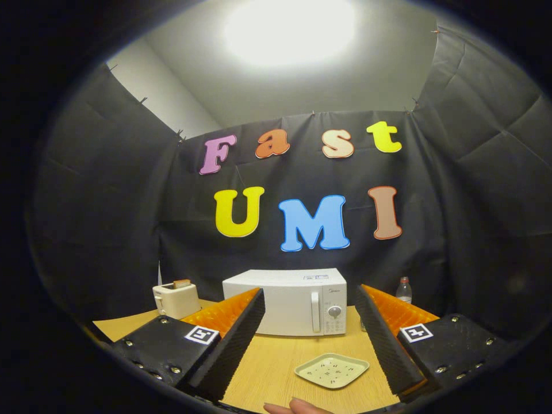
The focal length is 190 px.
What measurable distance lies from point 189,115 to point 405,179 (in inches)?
96.81

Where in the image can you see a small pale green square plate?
(332, 370)

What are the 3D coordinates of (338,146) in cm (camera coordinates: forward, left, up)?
(99.9, -34.8, 41.0)

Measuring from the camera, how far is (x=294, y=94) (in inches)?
77.43

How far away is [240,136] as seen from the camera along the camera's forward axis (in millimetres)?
1227

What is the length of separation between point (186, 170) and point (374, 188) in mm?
1224

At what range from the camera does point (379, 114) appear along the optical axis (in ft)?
3.291

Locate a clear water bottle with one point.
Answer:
[404,291]

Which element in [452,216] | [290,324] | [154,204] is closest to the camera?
[290,324]

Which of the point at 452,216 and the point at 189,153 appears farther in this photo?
the point at 189,153

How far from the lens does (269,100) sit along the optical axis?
2.106 metres

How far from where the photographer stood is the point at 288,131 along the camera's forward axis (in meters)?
1.135

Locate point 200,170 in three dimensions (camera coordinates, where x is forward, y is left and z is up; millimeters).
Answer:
(1198, 525, 284)

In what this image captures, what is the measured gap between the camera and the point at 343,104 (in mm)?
1985

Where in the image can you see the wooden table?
[276,361]

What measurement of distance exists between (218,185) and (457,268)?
136.1 cm

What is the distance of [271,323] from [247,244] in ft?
1.679

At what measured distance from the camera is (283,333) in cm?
48.4

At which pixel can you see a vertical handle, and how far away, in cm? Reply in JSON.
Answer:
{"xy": [315, 310], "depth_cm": 46.1}

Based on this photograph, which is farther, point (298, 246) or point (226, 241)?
point (226, 241)

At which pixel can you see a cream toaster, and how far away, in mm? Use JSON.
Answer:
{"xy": [177, 298], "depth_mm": 612}

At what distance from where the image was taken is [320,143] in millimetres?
1037

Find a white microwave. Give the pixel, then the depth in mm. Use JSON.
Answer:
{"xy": [286, 301], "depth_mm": 499}
